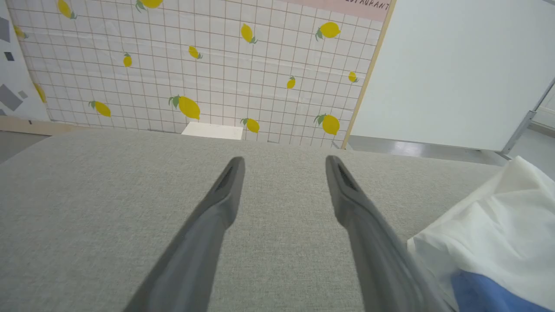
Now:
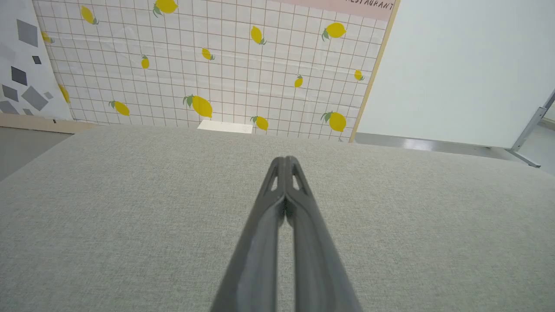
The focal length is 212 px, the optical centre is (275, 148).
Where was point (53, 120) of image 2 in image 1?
[29, 121]
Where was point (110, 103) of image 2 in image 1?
[90, 103]
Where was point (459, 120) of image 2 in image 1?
[451, 123]
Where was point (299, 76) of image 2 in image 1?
[291, 77]
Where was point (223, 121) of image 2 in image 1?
[211, 123]
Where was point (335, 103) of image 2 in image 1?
[328, 105]
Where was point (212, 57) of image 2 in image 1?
[200, 55]
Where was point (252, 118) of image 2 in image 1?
[242, 121]
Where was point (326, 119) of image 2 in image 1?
[319, 122]
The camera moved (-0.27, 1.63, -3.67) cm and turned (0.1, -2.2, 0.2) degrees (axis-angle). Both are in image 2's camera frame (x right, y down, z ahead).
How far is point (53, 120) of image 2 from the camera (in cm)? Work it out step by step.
Same point in image 1: (29, 121)
Lens distortion: too large to triangulate
Depth by eye ~ 92.1 cm
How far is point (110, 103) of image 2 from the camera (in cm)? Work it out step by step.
Same point in image 1: (90, 103)
Lens distortion: small
With the camera's turn undone = (90, 103) rotated by (-0.1, 2.2, -0.2) degrees = (104, 105)
Parallax in x = 104 - 110 = -6 px, too small to triangulate
Depth by eye ~ 88.5 cm
